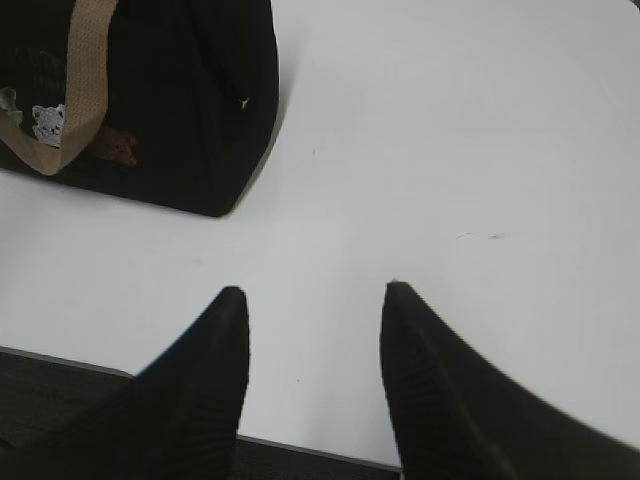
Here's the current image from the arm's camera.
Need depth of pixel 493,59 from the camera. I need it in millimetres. 506 millimetres
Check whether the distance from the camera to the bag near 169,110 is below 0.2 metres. No
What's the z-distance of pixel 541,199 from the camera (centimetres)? 41.0 centimetres
